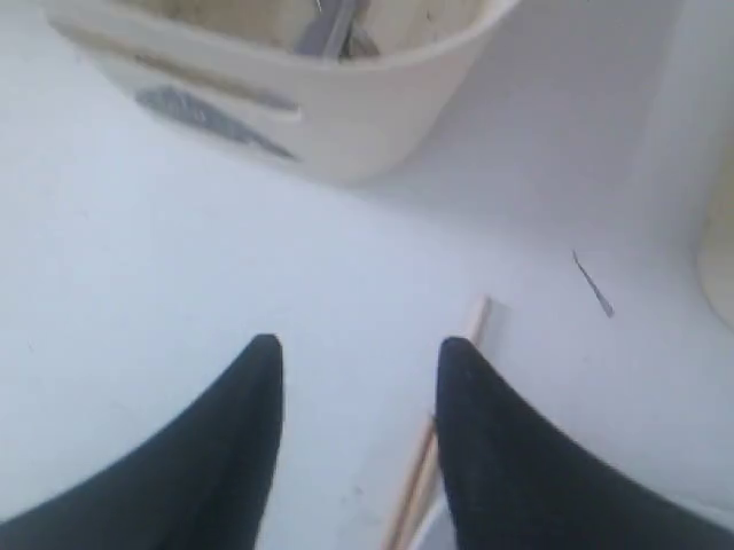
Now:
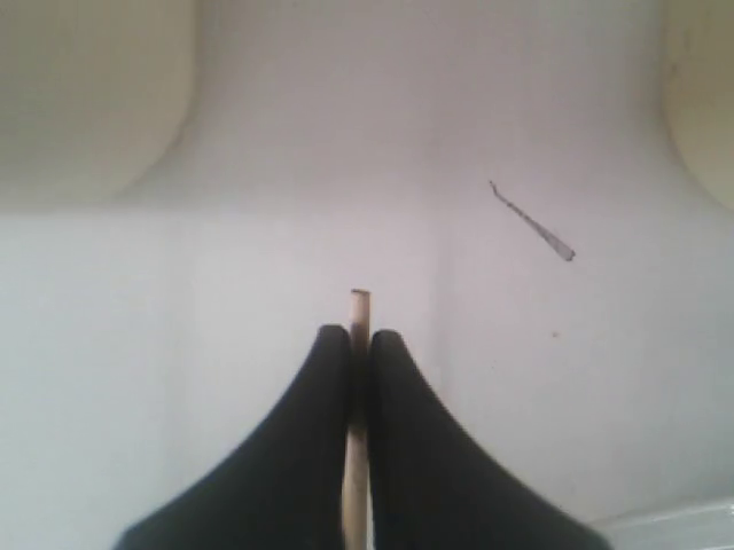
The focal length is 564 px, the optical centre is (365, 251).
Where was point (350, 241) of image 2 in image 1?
[479, 268]
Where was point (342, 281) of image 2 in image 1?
[465, 291]
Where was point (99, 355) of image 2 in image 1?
[299, 278]
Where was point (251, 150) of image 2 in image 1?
[436, 190]
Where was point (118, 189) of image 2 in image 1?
[348, 184]
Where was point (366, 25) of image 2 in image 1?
[535, 141]
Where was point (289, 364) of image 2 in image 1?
[413, 330]
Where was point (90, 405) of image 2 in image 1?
[283, 306]
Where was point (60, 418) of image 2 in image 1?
[262, 307]
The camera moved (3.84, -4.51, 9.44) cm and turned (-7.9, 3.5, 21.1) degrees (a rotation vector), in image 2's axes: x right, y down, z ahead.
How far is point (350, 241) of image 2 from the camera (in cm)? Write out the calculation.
Same point in image 1: (479, 268)
Lens distortion: small
Without the rotation = (479, 268) rotated by (7.9, -3.5, -21.1) degrees = (429, 156)
Shift in y = 156 - 241 = -85 px
Pixels from centre = 156 - 251 = -95 px
Depth = (focal length * move down - pixels from centre * move ahead) / shift = (564 * (-4.51) - (-95) * 9.44) / (-85) = (-2543.64 - (-896.8)) / (-85) = -1646.84 / (-85) = 19.4 cm
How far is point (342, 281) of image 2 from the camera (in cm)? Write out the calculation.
Same point in image 1: (465, 291)
Lens distortion: small
Without the rotation = (465, 291) rotated by (7.9, -3.5, -21.1) degrees = (424, 183)
Shift in y = 183 - 281 = -98 px
Pixels from centre = 183 - 251 = -68 px
Depth = (focal length * move down - pixels from centre * move ahead) / shift = (564 * (-4.51) - (-68) * 9.44) / (-98) = (-2543.64 - (-641.92)) / (-98) = -1901.72 / (-98) = 19.4 cm
